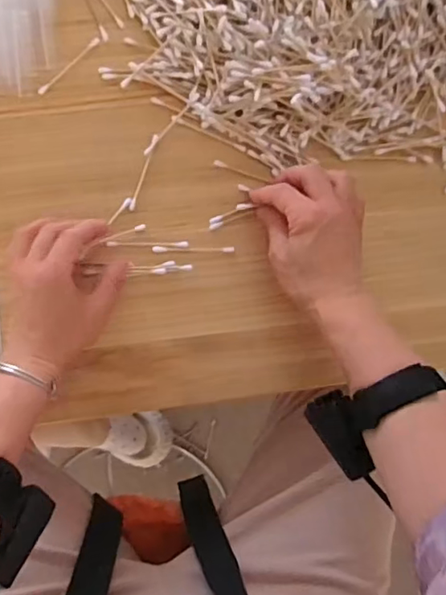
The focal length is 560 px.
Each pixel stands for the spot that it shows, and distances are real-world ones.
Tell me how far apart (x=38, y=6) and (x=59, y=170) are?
0.436 feet

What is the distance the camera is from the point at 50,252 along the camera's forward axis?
409 mm

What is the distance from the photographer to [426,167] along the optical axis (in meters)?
0.53

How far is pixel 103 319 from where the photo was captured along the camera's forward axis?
43.1 centimetres

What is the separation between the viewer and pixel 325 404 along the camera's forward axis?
0.44m

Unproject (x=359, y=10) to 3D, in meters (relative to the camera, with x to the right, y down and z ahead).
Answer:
(0.111, -0.235, 0.487)

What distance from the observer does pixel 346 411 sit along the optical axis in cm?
42.0

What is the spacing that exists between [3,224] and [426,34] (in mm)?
407

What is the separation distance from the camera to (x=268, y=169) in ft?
1.66

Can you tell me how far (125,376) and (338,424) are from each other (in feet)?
0.57

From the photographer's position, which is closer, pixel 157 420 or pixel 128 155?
pixel 128 155

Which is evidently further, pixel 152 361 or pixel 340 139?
pixel 340 139

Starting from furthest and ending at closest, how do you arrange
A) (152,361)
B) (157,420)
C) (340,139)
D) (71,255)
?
1. (157,420)
2. (340,139)
3. (152,361)
4. (71,255)

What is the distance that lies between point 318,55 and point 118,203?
0.674 feet

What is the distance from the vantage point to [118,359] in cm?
45.7

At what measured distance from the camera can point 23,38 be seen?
0.46 metres

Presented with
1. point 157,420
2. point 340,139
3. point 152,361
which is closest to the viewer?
point 152,361

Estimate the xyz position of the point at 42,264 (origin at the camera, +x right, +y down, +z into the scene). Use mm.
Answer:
(-133, -24, 405)

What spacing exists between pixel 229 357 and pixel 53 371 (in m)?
0.14

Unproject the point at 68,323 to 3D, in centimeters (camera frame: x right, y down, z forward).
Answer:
(-11.4, 1.9, 40.5)

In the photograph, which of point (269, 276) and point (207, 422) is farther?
point (207, 422)

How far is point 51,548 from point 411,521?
0.933ft

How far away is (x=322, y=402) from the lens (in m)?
0.44
